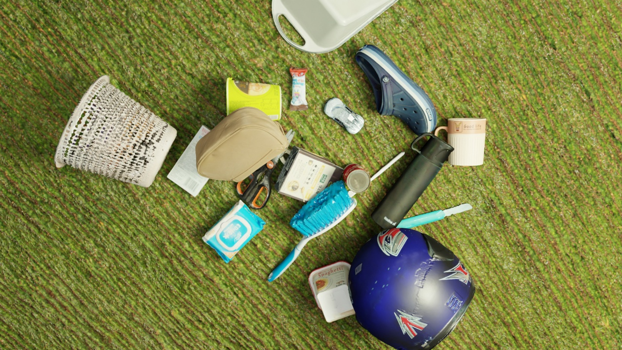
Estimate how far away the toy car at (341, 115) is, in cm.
106.1
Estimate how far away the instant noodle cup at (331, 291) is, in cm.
107.4
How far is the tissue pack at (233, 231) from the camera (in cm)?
108.4
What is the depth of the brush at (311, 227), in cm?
106.5
